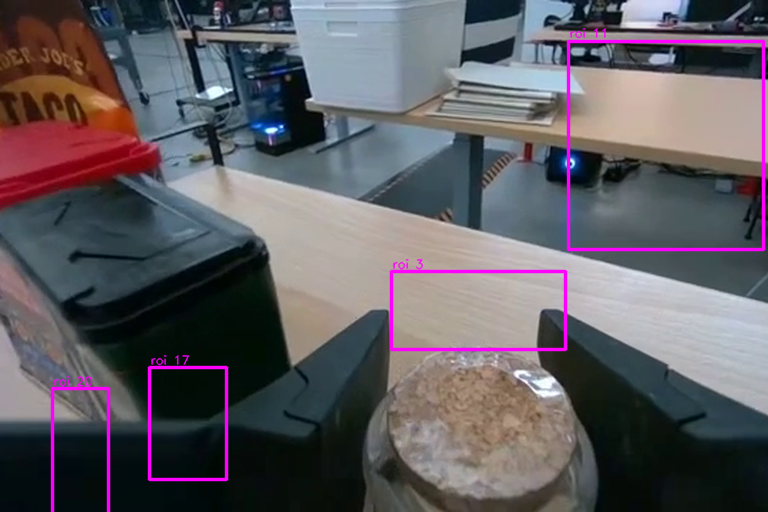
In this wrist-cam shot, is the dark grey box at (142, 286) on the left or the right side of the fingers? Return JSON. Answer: {"answer": "left"}
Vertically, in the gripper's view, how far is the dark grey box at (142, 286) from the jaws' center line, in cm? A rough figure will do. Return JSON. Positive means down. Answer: {"down_cm": -3}
